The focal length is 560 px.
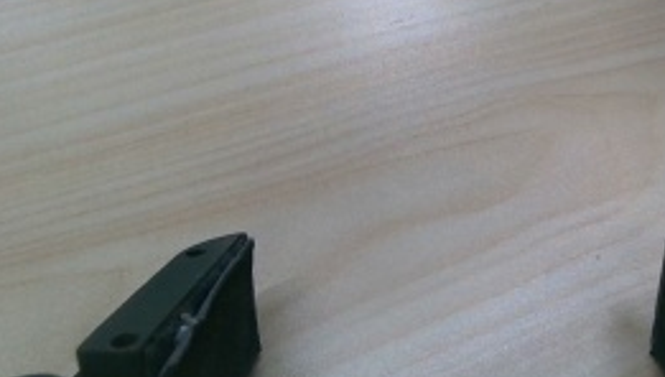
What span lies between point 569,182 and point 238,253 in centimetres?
7.4

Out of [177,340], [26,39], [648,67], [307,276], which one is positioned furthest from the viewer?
[26,39]

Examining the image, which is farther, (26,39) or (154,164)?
(26,39)

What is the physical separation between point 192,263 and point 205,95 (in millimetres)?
70

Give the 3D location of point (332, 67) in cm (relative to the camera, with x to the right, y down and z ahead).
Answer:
(0.1, -3.0, 14.4)

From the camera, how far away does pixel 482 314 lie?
10.4 cm

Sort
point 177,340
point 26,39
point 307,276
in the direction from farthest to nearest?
1. point 26,39
2. point 307,276
3. point 177,340

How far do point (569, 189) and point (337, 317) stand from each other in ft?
0.189

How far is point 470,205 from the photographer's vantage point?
11.8 cm

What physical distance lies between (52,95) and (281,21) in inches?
2.35

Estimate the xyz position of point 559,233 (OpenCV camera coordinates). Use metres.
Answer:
(0.048, 0.009, 0.112)

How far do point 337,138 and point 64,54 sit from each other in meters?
0.076

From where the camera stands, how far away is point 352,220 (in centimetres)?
11.9

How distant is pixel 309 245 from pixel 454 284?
0.031 meters

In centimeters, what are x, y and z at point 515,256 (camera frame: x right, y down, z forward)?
(3.8, 1.4, 11.0)

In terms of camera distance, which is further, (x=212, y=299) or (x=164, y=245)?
(x=164, y=245)

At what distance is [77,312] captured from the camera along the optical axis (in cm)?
11.4

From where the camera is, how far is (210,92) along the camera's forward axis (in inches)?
5.61

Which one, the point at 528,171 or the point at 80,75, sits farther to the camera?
the point at 80,75

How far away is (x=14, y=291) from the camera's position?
11.8 cm

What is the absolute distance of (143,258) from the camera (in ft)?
0.391

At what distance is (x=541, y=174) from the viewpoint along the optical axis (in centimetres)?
12.0

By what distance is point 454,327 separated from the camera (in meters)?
0.103
